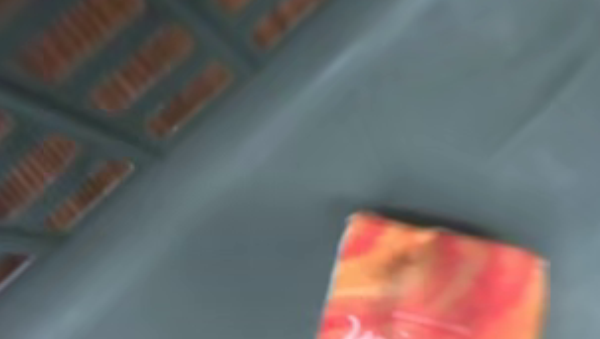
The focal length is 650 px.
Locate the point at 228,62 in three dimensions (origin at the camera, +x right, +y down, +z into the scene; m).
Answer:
(-0.018, -0.028, 0.183)

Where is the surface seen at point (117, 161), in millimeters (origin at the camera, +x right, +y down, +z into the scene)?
(-48, -2, 188)

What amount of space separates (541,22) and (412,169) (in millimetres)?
59

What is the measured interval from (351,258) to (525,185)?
0.194 ft

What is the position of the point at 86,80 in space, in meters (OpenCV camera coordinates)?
(-0.047, -0.020, 0.157)

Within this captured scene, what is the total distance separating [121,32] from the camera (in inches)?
6.00

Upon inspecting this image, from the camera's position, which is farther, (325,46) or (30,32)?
(325,46)

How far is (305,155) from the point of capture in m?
0.198

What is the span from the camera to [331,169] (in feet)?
0.643

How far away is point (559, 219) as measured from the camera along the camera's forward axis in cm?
18.0

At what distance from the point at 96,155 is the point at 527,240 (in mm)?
121

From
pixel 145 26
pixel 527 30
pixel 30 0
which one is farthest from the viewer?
pixel 527 30

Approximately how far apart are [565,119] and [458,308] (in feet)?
0.227

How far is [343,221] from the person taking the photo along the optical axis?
19.3 centimetres

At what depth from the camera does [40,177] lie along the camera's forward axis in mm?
173

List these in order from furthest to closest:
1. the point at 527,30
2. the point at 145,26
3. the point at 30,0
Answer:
the point at 527,30 → the point at 145,26 → the point at 30,0

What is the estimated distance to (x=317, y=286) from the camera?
193 mm

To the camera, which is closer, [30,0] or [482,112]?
[30,0]

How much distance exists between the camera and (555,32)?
0.186 m

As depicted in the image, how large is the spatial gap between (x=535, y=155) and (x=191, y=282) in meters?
0.110

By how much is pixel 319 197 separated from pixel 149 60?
0.062 m

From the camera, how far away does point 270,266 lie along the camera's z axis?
0.197 metres
